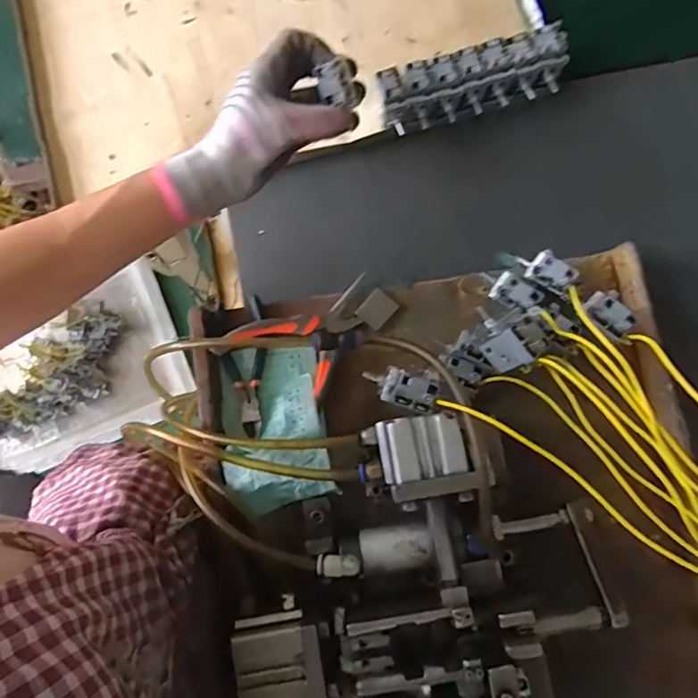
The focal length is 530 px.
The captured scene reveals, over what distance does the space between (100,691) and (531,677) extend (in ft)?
1.202

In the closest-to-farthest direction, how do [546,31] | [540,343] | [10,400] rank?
1. [540,343]
2. [546,31]
3. [10,400]

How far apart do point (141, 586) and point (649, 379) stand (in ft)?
1.375

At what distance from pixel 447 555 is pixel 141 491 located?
24.2 cm

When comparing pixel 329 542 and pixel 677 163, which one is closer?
pixel 329 542

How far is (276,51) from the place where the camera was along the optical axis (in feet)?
1.312

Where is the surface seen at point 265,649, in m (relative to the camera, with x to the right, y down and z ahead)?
(-0.059, 0.212, 0.377)

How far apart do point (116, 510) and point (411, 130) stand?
41.9 centimetres

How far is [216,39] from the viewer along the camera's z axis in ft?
1.766

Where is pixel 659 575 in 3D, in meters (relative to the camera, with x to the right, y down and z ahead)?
(0.253, 0.185, 0.435)

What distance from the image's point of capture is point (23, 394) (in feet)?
3.812

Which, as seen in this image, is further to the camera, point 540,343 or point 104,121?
point 104,121

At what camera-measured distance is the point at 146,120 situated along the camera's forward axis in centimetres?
52.3

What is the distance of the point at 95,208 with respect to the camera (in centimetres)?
36.3

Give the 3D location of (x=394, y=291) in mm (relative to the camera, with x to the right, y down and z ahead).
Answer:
(42, -53, 487)

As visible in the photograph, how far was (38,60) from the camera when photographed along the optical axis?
52.8 centimetres

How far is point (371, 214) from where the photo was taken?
525 millimetres

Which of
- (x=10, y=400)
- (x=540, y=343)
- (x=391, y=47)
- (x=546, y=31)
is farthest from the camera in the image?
(x=10, y=400)

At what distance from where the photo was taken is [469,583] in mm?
425

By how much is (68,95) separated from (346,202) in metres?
0.292

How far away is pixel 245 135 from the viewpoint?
1.234 feet

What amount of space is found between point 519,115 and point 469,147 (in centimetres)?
5.8

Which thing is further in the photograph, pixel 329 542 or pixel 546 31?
pixel 546 31
